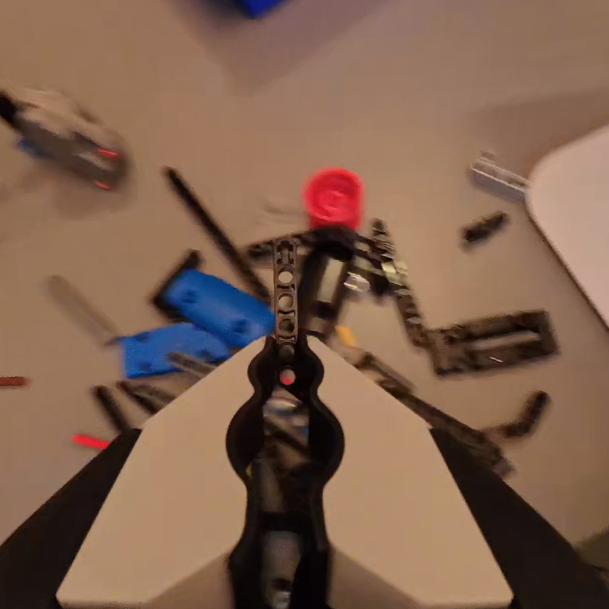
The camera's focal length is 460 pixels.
**Question:** Tell me the distance from the camera to the blue panels @ column 208, row 316.
**Answer:** 235mm

**Question:** Tell me the distance from the camera to the black holed beam @ column 285, row 292.
**Answer:** 151mm

**Question:** Tell me the distance from the camera to the point at column 228, row 56.
**Answer:** 318mm

**Question:** Tell me the distance from the camera to the point at column 266, row 390.
**Answer:** 121mm

**Question:** Tell me the distance from the camera to the point at column 305, row 531.
**Answer:** 198mm

